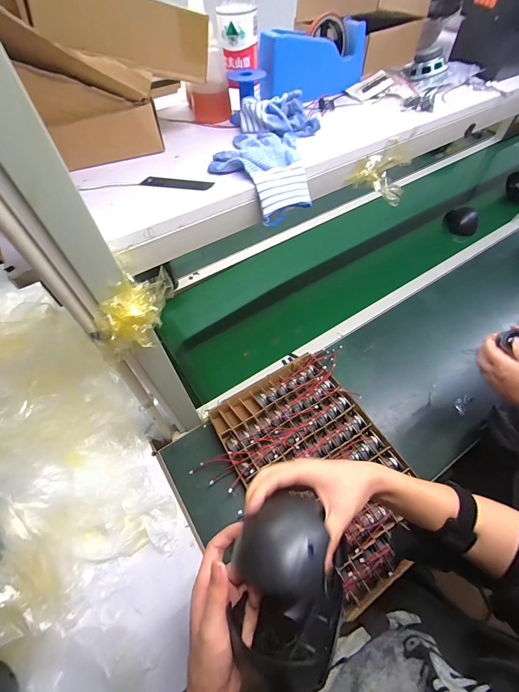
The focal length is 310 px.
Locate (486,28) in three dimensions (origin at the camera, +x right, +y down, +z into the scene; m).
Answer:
(0.426, -0.597, 0.575)

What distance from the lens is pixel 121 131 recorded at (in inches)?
17.20

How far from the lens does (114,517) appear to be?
22.98 inches

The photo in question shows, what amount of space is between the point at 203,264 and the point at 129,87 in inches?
28.15

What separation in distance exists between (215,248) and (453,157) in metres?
1.41

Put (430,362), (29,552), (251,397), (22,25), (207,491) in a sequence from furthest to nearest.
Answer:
(430,362)
(251,397)
(207,491)
(29,552)
(22,25)

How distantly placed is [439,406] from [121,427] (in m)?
0.76

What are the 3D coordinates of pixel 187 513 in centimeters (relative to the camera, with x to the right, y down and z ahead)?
(-15.2, 35.4, 64.8)

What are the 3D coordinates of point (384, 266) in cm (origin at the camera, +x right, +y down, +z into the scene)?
(46.2, -29.2, 113.0)

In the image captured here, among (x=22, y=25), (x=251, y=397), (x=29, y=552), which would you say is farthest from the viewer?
(x=251, y=397)

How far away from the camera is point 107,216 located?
0.38 metres

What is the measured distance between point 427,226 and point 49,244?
1319mm

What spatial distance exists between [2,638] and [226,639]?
37.9 centimetres

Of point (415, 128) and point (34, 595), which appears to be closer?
point (34, 595)

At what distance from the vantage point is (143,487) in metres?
0.60

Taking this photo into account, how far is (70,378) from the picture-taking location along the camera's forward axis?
628 mm

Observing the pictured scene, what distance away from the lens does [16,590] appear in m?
0.44

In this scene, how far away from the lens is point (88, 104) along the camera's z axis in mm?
397

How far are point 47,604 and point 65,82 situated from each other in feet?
2.36

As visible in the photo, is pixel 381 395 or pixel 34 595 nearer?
pixel 34 595

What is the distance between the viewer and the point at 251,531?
30.2 cm

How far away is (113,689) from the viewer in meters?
0.48

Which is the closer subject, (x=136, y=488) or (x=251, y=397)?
(x=136, y=488)
